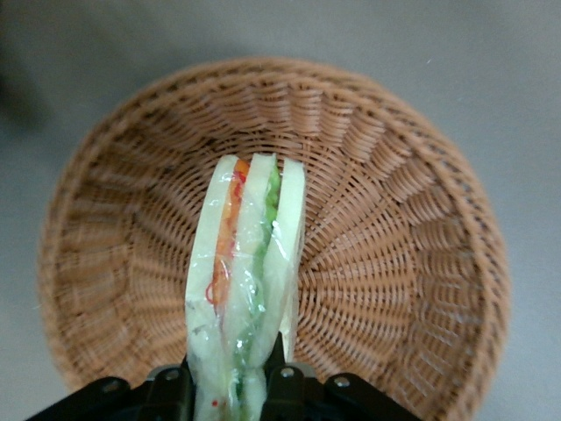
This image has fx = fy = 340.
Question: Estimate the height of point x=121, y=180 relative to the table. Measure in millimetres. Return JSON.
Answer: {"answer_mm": 32}

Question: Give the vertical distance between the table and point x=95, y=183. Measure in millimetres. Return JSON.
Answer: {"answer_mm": 45}

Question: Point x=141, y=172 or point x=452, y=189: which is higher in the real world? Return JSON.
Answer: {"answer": "point x=452, y=189"}

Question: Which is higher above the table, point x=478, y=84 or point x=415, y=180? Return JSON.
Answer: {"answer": "point x=415, y=180"}

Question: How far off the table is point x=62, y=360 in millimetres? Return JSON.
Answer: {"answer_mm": 54}

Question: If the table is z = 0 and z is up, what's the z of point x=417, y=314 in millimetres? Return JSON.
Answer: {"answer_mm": 17}

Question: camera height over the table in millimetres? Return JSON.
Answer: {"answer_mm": 249}

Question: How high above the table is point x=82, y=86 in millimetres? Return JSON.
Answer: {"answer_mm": 0}

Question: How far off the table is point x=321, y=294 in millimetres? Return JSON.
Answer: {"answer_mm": 16}

